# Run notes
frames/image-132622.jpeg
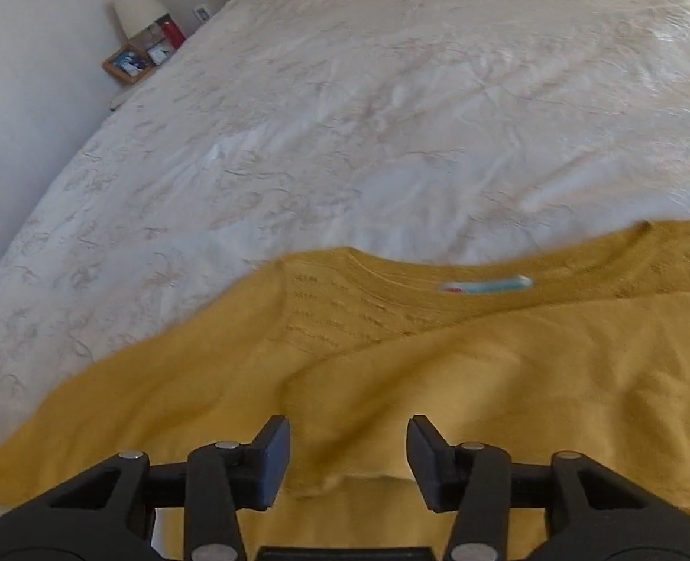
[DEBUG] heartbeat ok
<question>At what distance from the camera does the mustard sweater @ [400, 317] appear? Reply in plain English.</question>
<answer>Relative to the camera, the mustard sweater @ [400, 317] sits at a depth of 27.0 centimeters.</answer>
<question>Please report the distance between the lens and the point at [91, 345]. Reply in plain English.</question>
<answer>From where the picture was taken, the point at [91, 345] is about 38.4 centimeters away.</answer>
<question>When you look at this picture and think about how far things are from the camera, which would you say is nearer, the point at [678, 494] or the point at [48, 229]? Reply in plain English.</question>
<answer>Depth-wise, of the point at [678, 494] and the point at [48, 229], the nearer is the point at [678, 494].</answer>
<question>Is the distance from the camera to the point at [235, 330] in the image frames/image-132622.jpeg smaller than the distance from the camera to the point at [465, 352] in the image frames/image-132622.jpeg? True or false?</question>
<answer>False.</answer>
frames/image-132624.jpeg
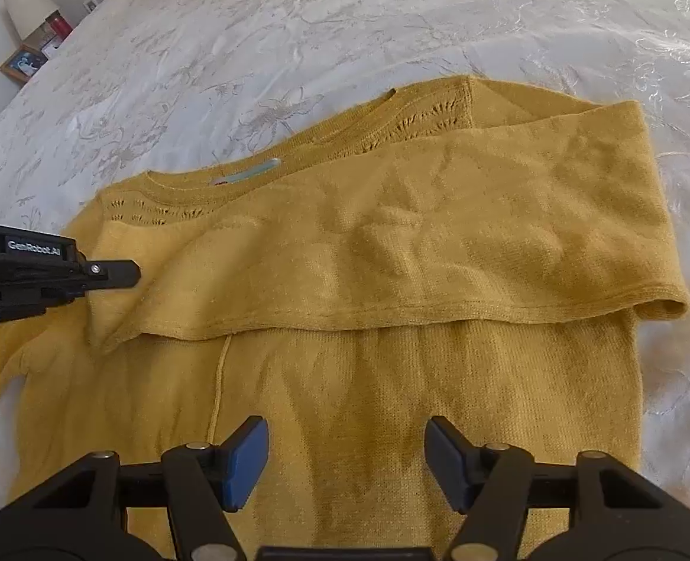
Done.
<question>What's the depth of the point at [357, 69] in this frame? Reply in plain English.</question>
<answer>The camera is separated from the point at [357, 69] by 30.9 centimeters.</answer>
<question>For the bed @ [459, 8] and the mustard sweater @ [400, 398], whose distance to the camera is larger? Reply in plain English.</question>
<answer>Of the bed @ [459, 8] and the mustard sweater @ [400, 398], the more remote from the camera is the bed.</answer>
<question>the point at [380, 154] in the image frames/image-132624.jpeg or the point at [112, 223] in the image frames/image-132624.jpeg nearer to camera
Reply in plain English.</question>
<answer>Between the point at [380, 154] in the image frames/image-132624.jpeg and the point at [112, 223] in the image frames/image-132624.jpeg, the one more in the foreground is the point at [380, 154] in the image frames/image-132624.jpeg.</answer>
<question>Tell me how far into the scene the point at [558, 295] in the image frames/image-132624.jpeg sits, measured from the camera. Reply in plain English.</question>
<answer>From where the picture was taken, the point at [558, 295] in the image frames/image-132624.jpeg is about 17.3 centimeters away.</answer>
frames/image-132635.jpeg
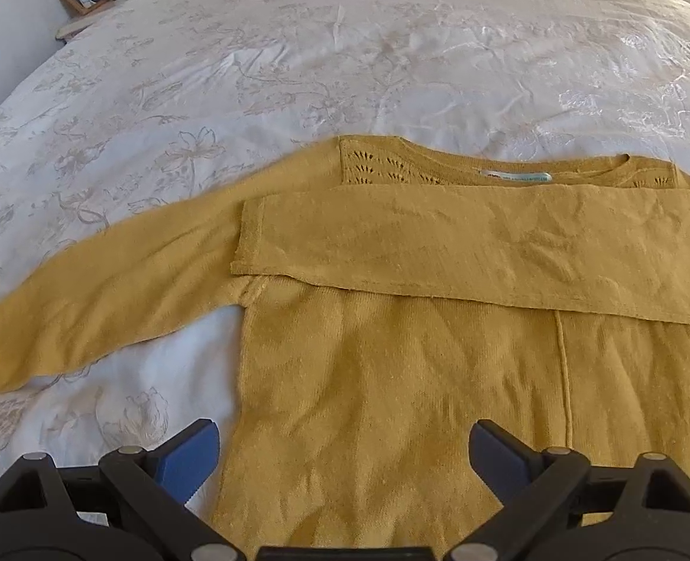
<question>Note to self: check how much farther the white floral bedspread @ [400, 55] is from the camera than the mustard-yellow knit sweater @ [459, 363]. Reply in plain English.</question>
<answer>From the viewpoint, the white floral bedspread @ [400, 55] is farther than the mustard-yellow knit sweater @ [459, 363] by approximately 22.9 centimeters.</answer>
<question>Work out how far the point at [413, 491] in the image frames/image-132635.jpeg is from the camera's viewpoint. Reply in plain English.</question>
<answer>The camera sees the point at [413, 491] in the image frames/image-132635.jpeg at a depth of 20.4 centimeters.</answer>
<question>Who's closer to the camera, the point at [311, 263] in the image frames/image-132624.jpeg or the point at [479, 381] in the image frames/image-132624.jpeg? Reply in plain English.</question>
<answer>Depth-wise, of the point at [311, 263] in the image frames/image-132624.jpeg and the point at [479, 381] in the image frames/image-132624.jpeg, the nearer is the point at [479, 381] in the image frames/image-132624.jpeg.</answer>
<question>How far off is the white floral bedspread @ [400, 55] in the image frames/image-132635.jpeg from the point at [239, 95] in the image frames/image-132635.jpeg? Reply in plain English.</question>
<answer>From the point at [239, 95] in the image frames/image-132635.jpeg to the white floral bedspread @ [400, 55] in the image frames/image-132635.jpeg it is 19.1 centimeters.</answer>
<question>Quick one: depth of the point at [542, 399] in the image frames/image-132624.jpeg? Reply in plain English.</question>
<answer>Looking through the camera, the point at [542, 399] in the image frames/image-132624.jpeg is about 15.2 centimeters away.</answer>
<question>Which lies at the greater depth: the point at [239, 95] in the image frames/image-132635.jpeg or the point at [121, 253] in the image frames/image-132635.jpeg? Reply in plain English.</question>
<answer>For the point at [239, 95] in the image frames/image-132635.jpeg versus the point at [121, 253] in the image frames/image-132635.jpeg, the deeper object is the point at [239, 95] in the image frames/image-132635.jpeg.</answer>
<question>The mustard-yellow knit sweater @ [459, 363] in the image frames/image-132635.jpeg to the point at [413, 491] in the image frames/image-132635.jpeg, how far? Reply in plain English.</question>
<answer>The straight-line distance between the mustard-yellow knit sweater @ [459, 363] in the image frames/image-132635.jpeg and the point at [413, 491] in the image frames/image-132635.jpeg is 7.7 centimeters.</answer>
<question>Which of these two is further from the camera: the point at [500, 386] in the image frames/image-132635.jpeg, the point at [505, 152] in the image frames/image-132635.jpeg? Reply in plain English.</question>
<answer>Between the point at [500, 386] in the image frames/image-132635.jpeg and the point at [505, 152] in the image frames/image-132635.jpeg, the more distant from the lens is the point at [505, 152] in the image frames/image-132635.jpeg.</answer>
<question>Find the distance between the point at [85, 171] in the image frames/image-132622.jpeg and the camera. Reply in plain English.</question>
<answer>The distance between the camera and the point at [85, 171] in the image frames/image-132622.jpeg comes out to 72.3 centimeters.</answer>
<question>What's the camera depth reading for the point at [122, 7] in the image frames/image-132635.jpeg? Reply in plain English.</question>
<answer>From the lens, the point at [122, 7] in the image frames/image-132635.jpeg is about 78.0 centimeters away.</answer>
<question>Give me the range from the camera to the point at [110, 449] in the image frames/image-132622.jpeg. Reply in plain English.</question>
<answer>In camera coordinates, the point at [110, 449] in the image frames/image-132622.jpeg has a depth of 29.4 centimeters.</answer>
